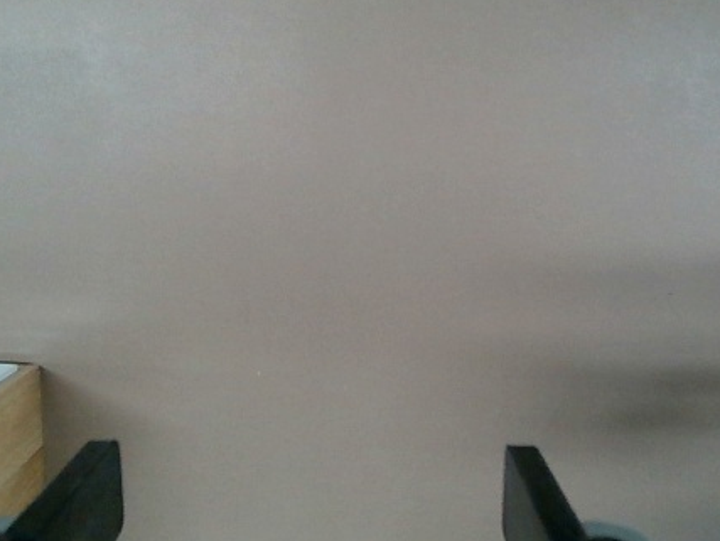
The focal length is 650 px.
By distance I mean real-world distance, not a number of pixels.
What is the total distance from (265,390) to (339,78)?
0.272 meters

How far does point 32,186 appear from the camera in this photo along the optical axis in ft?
1.790

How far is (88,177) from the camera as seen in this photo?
21.37 inches

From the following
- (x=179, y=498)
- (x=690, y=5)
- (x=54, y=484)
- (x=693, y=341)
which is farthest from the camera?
(x=179, y=498)

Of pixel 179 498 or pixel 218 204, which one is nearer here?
pixel 218 204

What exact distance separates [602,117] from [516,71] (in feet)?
0.261

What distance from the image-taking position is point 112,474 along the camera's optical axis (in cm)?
14.7

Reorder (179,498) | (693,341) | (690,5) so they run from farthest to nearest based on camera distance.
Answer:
(179,498) → (693,341) → (690,5)

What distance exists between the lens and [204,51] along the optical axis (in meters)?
0.520

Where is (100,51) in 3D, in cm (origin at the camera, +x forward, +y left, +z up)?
(52.2, 21.3, 18.0)

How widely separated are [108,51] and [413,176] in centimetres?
27.1

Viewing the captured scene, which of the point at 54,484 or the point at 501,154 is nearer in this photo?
the point at 54,484

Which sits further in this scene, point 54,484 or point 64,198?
point 64,198

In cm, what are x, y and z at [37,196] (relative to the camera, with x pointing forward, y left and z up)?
(54.7, 27.2, 6.3)

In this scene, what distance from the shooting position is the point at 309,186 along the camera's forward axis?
0.538 m

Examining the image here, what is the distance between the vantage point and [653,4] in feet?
1.647

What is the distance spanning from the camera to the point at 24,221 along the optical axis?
552mm

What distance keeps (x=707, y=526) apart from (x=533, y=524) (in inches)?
22.13

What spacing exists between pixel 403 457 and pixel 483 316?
143 millimetres

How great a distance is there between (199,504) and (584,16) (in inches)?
20.90

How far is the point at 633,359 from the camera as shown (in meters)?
0.559

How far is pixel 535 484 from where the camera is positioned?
131mm

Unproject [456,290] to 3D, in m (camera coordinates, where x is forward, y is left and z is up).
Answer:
(0.552, -0.081, -0.016)
